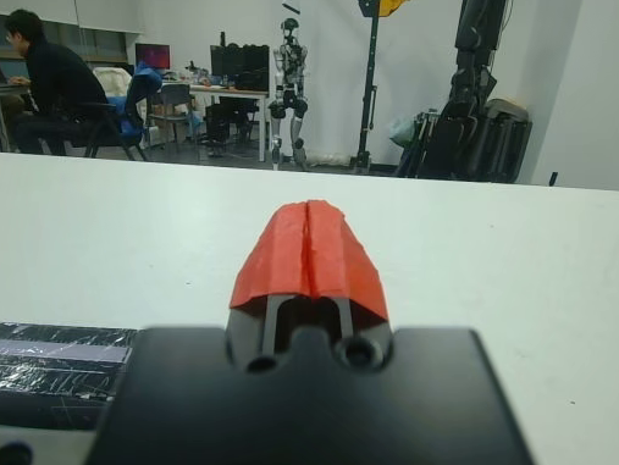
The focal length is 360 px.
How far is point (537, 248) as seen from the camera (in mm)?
446

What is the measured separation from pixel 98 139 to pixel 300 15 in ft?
5.883

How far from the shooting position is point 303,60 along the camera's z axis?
2869 millimetres

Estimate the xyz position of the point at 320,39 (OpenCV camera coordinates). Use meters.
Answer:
(0.087, -1.537, 2.959)

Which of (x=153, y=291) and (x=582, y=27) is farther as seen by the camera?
(x=582, y=27)

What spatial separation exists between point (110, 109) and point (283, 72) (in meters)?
1.289

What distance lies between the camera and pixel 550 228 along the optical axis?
50.9cm

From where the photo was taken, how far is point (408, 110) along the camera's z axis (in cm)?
308.9

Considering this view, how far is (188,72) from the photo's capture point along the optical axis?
3580mm

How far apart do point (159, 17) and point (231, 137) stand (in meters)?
1.321

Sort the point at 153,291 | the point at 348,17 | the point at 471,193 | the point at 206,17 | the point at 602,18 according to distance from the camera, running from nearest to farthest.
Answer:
the point at 153,291 → the point at 471,193 → the point at 602,18 → the point at 348,17 → the point at 206,17

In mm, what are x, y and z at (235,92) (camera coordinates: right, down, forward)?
(-634, -1192, 3129)

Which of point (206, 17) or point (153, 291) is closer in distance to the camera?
point (153, 291)

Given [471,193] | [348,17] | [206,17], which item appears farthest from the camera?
[206,17]

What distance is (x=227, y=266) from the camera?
1.164 feet

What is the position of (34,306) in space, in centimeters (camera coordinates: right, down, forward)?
(-21.2, 5.7, 27.5)

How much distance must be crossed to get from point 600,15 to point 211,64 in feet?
9.483

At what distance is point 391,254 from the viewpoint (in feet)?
1.328

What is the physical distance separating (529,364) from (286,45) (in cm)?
297.9

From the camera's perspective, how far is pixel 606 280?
0.381 metres

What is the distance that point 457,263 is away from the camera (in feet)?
1.298

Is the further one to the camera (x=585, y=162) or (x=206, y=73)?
(x=206, y=73)

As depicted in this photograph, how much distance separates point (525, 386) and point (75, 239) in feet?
1.412
